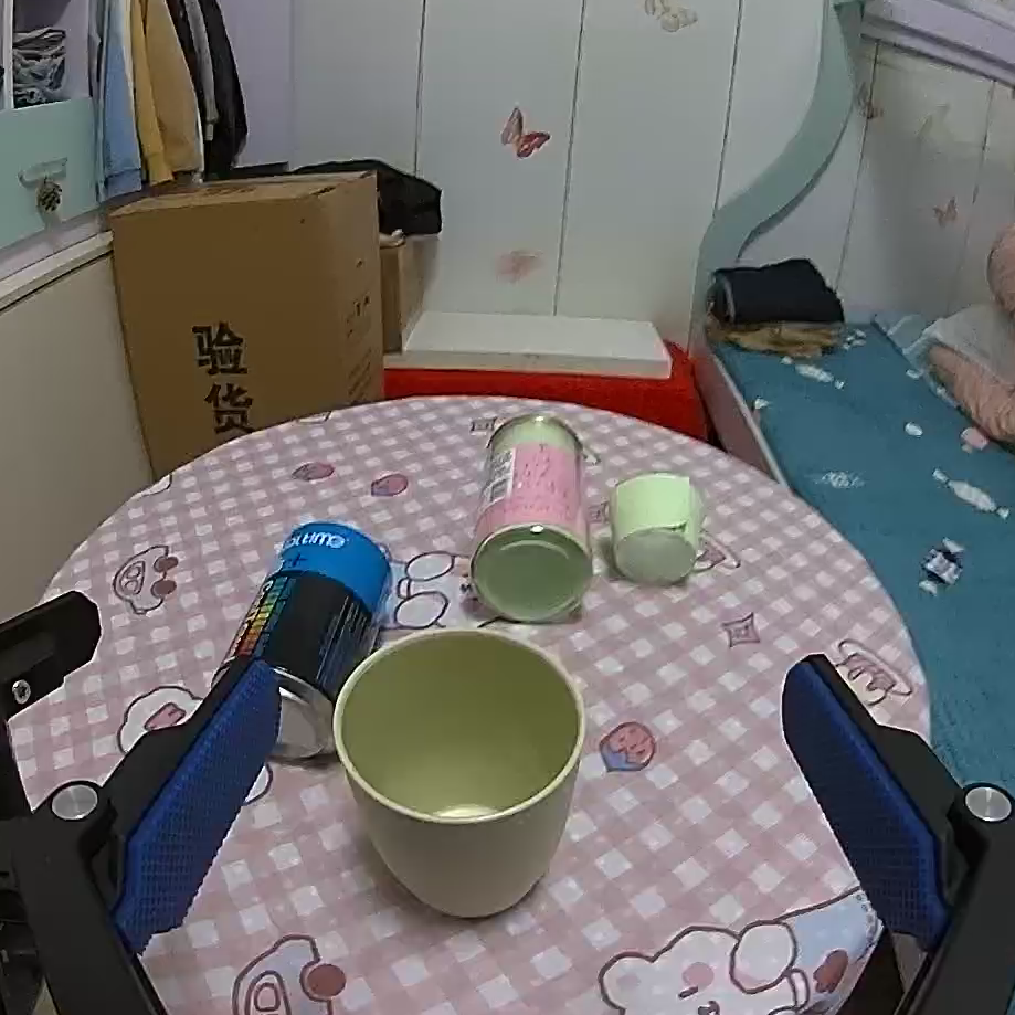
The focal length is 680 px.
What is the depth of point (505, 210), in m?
1.681
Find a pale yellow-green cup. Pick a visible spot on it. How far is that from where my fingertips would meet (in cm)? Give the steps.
Where the fingertips would meet: pixel (537, 663), depth: about 12.9 cm
Pale yellow-green cup: pixel (655, 508), depth: about 39.6 cm
Ahead = object depth - fingertip depth = 39.6 - 12.9 = 26.7 cm
Right of the fingertips: about 7.2 cm
Down from the fingertips: about -1.7 cm
Distance = sqrt(ahead^2 + right^2 + down^2) = sqrt(26.7^2 + 7.2^2 + (-1.7)^2) = 27.7 cm
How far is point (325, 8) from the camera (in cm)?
137.6
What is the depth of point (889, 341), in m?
1.696
